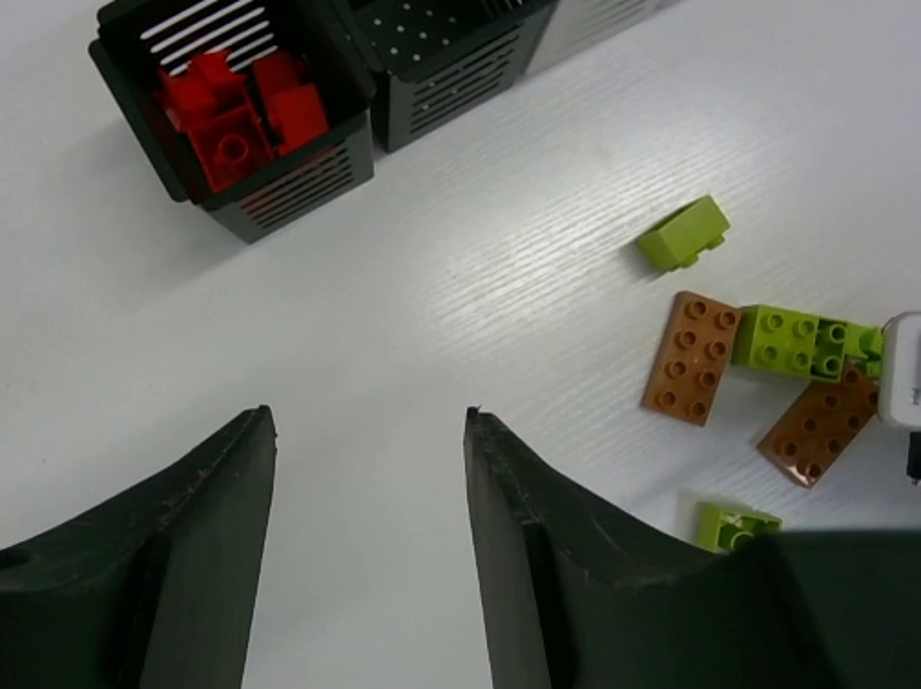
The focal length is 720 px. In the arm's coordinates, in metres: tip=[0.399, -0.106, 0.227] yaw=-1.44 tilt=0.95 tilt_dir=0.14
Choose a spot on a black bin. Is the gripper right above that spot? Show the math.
Black bin: at (287, 201)
Going straight down, the gripper lands at: (386, 409)
Error right in the picture ≈ -0.043 m
Error up in the picture ≈ 0.094 m
Picture right, in the arm's axes = (cos(yaw), sin(yaw)) = (cos(-1.44), sin(-1.44)) = (0.130, -0.991)
Picture up, in the arm's axes = (-sin(yaw), cos(yaw)) = (0.991, 0.130)
Move = error right × picture right + error up × picture up = -0.043 × (0.130, -0.991) + 0.094 × (0.991, 0.130) = (0.088, 0.055) m
Goal = tip + move = (0.399, -0.106) + (0.088, 0.055) = (0.487, -0.051) m
Distance to move = √(0.088² + 0.055²) = 0.104 m
Lined up (within 0.02 m)? 0.104 ≥ 0.02, so no
